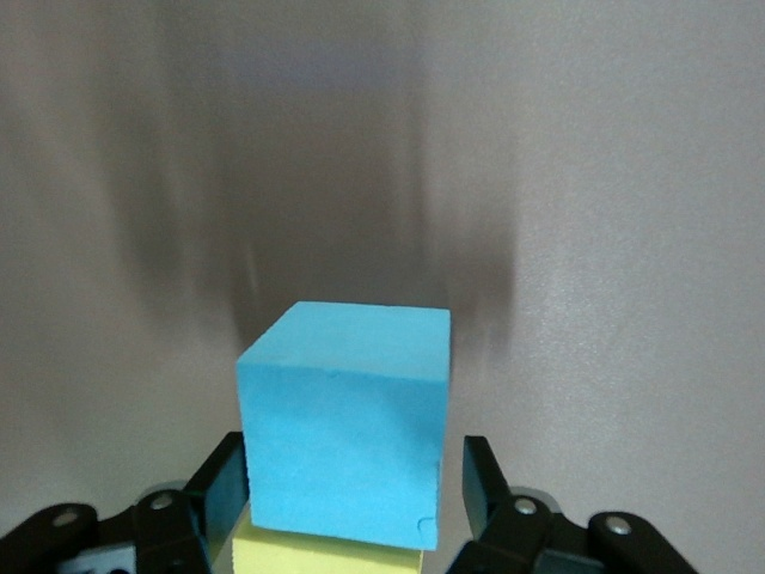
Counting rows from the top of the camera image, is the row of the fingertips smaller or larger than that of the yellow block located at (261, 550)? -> The row number is smaller for the fingertips.
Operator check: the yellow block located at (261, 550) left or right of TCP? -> I'd say left.
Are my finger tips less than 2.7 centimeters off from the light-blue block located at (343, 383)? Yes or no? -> no
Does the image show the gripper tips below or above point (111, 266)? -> The gripper tips appear below point (111, 266) in the image.
